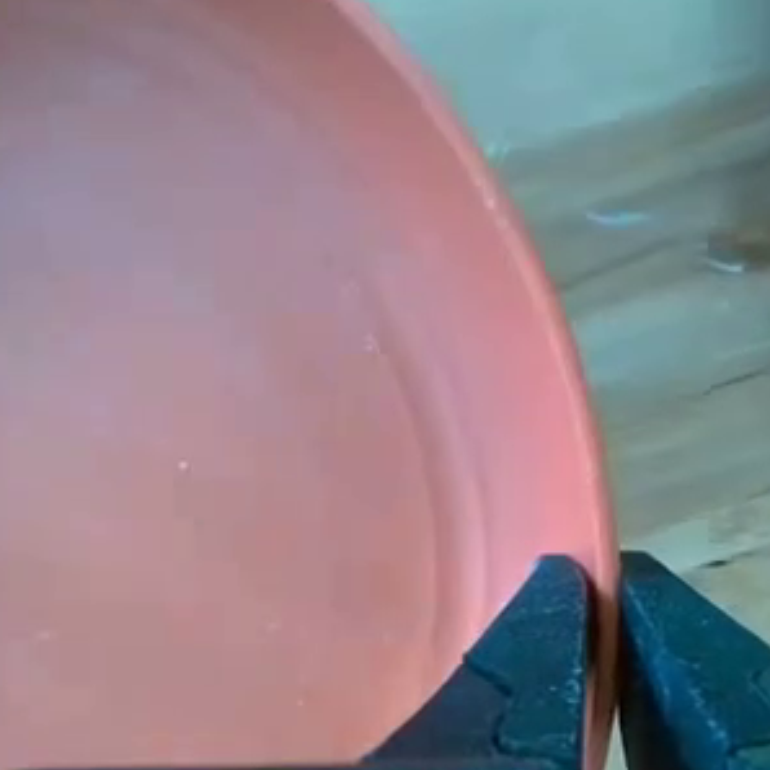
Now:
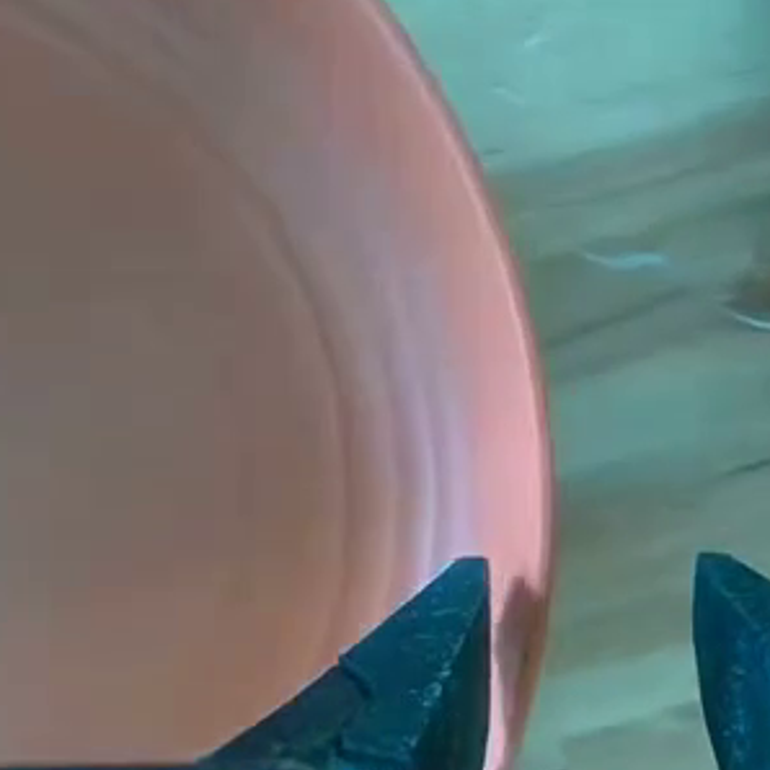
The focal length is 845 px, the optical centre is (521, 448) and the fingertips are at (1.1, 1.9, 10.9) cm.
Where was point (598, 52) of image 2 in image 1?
[592, 48]
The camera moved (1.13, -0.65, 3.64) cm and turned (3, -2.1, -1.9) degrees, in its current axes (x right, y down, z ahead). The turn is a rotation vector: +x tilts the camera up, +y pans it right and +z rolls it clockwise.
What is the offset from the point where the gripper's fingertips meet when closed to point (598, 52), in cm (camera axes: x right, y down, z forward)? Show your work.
Same point in image 1: (592, 48)
Lens distortion: small
With the camera's turn undone = (592, 48) rotated by (-3, 2.1, 1.9) degrees = (634, 102)
Parallax in y = 102 - 52 = 50 px
Pixels from centre = 102 - 448 = -346 px
Depth = (focal length * move down - pixels from centre * move ahead) / parallax = (845 * (-0.65) - (-346) * 3.64) / 50 = (-549.25 - (-1259.44)) / 50 = 710.19 / 50 = 14.2 cm
Right of the camera = (x - centre x) * depth / focal length = (598 - 521) * 14.2 / 845 = 1.3 cm
Down from the camera = (y - centre y) * depth / focal length = (52 - 448) * 14.2 / 845 = -6.7 cm
From the fingertips = (right, down, depth) - fingertips = (1.3, -6.7, 14.2) - (1.1, 1.9, 10.9) = (0.2, -8.6, 3.3) cm
Between the fingers? no
